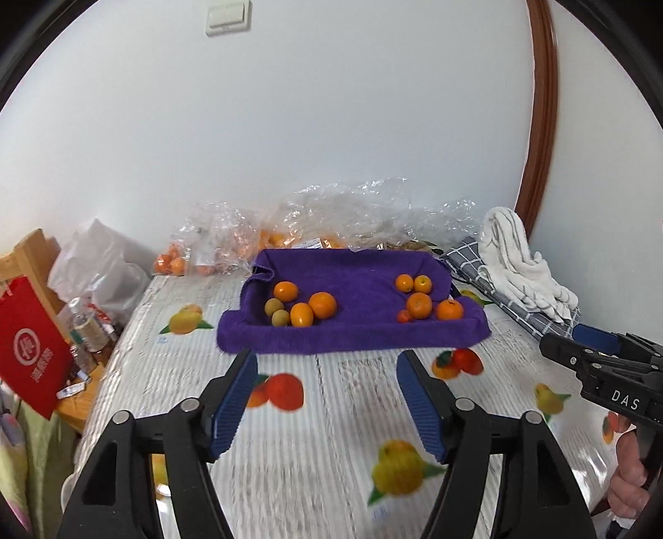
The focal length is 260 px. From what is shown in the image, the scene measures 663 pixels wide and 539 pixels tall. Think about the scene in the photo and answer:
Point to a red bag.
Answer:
(28, 356)

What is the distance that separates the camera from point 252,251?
17.36 inches

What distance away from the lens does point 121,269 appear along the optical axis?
416 millimetres

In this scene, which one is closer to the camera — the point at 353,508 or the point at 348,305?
the point at 353,508

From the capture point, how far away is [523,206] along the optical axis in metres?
0.585

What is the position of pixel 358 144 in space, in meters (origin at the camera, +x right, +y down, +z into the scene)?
(0.057, -0.258, 0.486)

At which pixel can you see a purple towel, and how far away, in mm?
[356, 332], 300 mm

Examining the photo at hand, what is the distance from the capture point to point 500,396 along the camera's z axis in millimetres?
246

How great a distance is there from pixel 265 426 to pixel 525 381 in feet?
1.139

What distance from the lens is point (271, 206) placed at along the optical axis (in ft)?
1.691

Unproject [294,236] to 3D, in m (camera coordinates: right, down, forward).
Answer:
(-0.070, -0.063, 0.476)

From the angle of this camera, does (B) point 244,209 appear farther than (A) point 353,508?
Yes

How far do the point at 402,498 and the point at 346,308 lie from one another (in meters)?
0.271

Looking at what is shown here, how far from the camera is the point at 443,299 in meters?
0.394

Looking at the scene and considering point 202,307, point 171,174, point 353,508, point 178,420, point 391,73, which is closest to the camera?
point 178,420

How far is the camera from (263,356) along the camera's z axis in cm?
29.7

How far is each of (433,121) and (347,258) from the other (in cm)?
36.8

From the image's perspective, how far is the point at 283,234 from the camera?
478mm

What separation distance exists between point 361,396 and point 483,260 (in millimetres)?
390
